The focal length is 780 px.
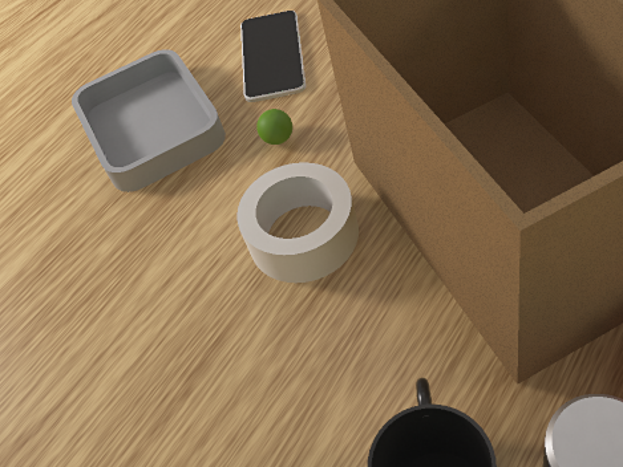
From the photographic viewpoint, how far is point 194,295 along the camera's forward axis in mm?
777

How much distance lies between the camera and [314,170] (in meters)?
0.778

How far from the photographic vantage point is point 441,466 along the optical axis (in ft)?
2.057

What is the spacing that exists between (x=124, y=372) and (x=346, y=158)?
0.314 meters

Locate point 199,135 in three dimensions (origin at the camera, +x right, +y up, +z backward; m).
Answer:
(-0.123, 0.108, -0.863)

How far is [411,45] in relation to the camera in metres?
0.739

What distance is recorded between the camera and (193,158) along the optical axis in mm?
881

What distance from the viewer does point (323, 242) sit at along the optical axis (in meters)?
0.724

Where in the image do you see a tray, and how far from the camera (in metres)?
[148, 120], 0.938 metres

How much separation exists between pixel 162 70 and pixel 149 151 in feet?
0.439

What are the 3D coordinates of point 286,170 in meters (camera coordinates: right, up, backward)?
(-0.025, 0.064, -0.786)

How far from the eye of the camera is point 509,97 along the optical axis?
0.847 metres

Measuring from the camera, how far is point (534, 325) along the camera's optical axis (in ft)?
1.941
